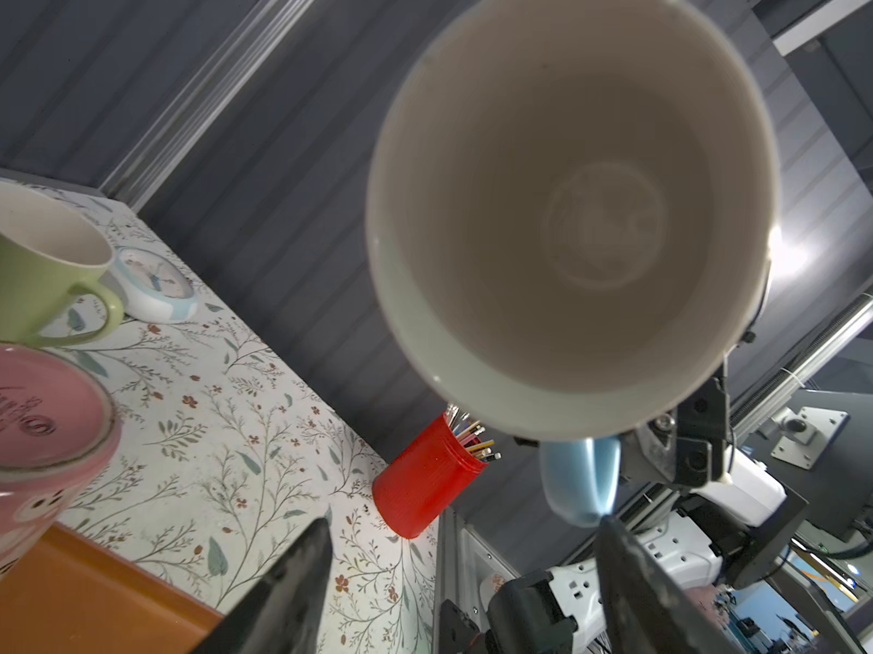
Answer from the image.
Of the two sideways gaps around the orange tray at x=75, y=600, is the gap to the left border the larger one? No.
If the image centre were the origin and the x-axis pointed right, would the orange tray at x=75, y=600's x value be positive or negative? Negative.
